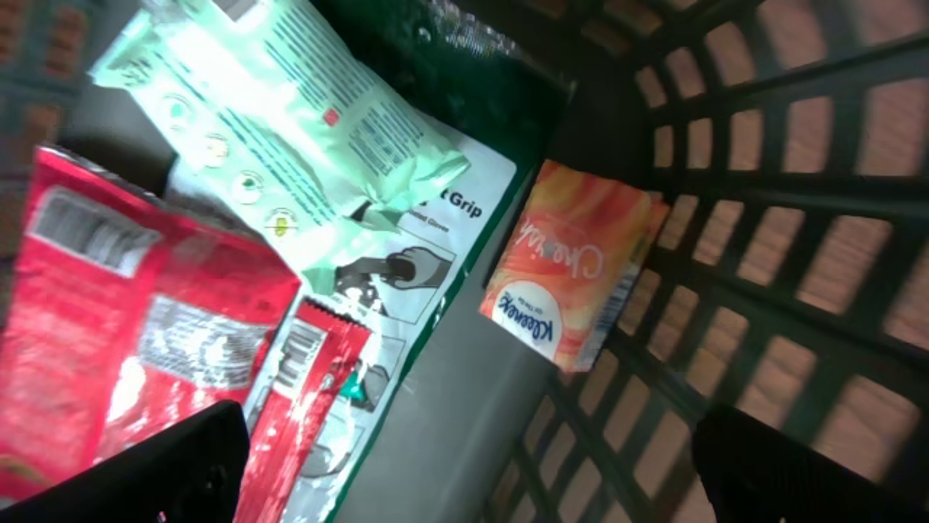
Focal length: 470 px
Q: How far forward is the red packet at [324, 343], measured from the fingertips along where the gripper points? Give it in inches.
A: 4
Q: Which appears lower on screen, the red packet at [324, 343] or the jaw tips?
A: the jaw tips
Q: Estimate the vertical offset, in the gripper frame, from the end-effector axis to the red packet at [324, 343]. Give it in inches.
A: 2 down
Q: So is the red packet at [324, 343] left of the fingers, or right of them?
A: left
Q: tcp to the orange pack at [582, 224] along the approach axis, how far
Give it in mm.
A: 96
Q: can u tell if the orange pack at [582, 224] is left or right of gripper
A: right
